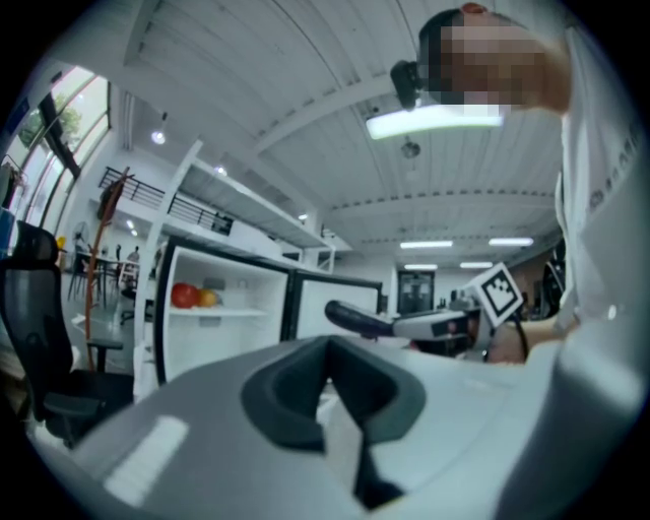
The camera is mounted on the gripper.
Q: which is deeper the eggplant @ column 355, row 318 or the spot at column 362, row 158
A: the spot at column 362, row 158
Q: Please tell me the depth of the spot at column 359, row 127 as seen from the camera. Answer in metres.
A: 1.34 metres
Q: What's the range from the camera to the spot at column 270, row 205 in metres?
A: 1.27 metres
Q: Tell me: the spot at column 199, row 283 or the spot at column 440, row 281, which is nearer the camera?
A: the spot at column 199, row 283
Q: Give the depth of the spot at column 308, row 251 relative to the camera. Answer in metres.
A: 2.55 metres
